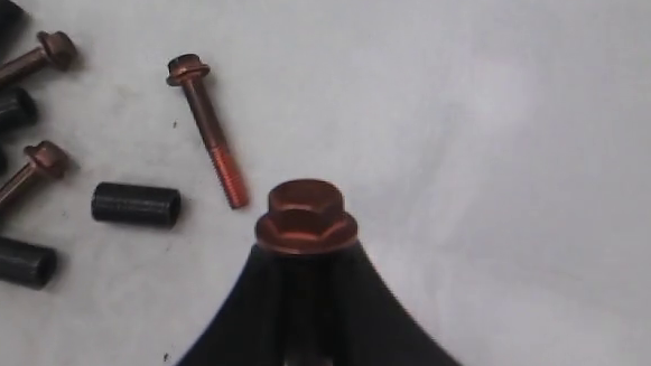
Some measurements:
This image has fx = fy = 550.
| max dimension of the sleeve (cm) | 4 |
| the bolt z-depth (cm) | 10 |
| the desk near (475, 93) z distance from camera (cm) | 25 |
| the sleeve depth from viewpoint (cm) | 22 |
